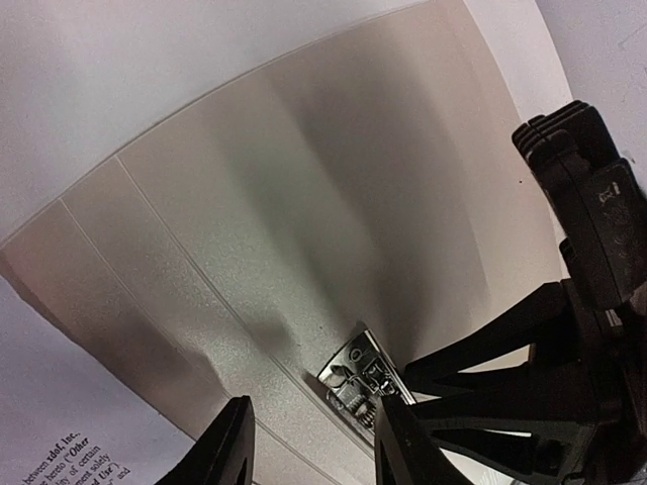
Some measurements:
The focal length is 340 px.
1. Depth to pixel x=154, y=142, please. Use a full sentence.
In camera coordinates, pixel x=154, y=142 has a depth of 93 mm.
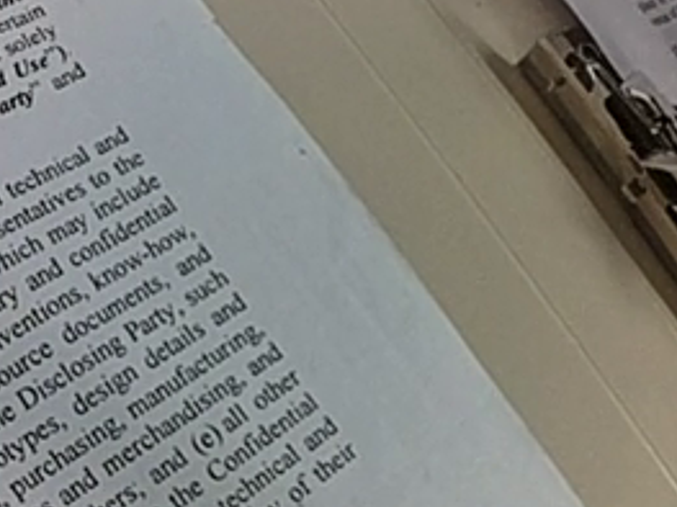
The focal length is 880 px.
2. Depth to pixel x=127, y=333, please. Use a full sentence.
In camera coordinates, pixel x=127, y=333 has a depth of 121 mm.
